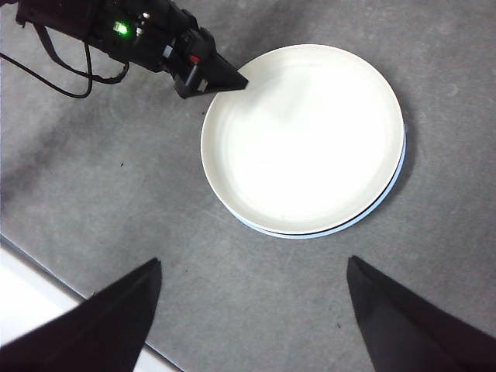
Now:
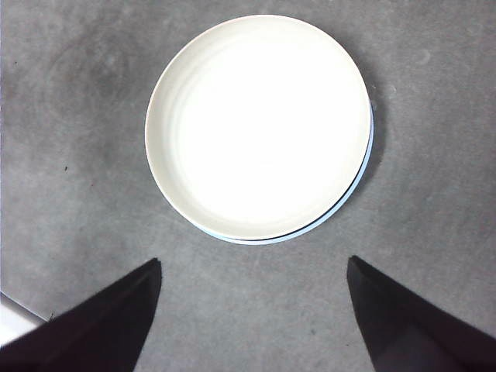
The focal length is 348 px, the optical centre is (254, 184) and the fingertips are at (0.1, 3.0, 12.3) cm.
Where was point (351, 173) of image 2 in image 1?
[382, 183]
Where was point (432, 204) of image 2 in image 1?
[455, 217]
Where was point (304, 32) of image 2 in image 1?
[348, 62]
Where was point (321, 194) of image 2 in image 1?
[353, 200]
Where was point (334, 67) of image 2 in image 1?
[372, 91]
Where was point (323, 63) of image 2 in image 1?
[363, 88]
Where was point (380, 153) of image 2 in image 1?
[409, 169]
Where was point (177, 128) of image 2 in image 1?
[227, 135]
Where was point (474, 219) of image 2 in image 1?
[494, 233]
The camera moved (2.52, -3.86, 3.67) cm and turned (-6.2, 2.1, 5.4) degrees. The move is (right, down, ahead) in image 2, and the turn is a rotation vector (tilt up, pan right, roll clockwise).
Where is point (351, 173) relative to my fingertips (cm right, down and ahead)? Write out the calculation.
Match in image 1: (382, 183)
Lens distortion: small
Corrected for the turn = (382, 183) rotated by (6.2, -2.1, -5.4) degrees = (366, 134)
Disparity in y = 134 - 173 = -39 px
Pixels from centre = 134 - 184 = -50 px
Depth = (focal length × move down - pixels from centre × move ahead) / disparity = (348 × (-3.86) - (-50) × 3.67) / (-39) = (-1343.28 - (-183.5)) / (-39) = -1159.78 / (-39) = 29.7 cm
Right of the camera = (x - centre x) × depth / focal length = (351 - 254) × 29.7 / 348 = 8.3 cm
Down from the camera = (y - centre y) × depth / focal length = (173 - 184) × 29.7 / 348 = -0.9 cm
Offset = (right, down, depth) - fingertips = (8.3, -0.9, 29.7) - (0.1, 3.0, 12.3) = (8.2, -3.9, 17.4) cm
Is that point where the fingertips would close? no
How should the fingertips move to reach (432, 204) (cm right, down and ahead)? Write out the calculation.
Match in image 1: (455, 217)
Lens distortion: small
Corrected for the turn = (455, 217) rotated by (6.2, -2.1, -5.4) degrees = (438, 161)
Disparity in y = 161 - 204 = -43 px
Pixels from centre = 161 - 184 = -23 px
Depth = (focal length × move down - pixels from centre × move ahead) / disparity = (348 × (-3.86) - (-23) × 3.67) / (-43) = (-1343.28 - (-84.41)) / (-43) = -1258.87 / (-43) = 29.3 cm
Right of the camera ≈ 14.8 cm
Down from the camera ≈ 1.7 cm
Offset = (right, down, depth) - fingertips = (14.8, 1.7, 29.3) - (0.1, 3.0, 12.3) = (14.7, -1.3, 17.0) cm
Is that point where the fingertips would close? no
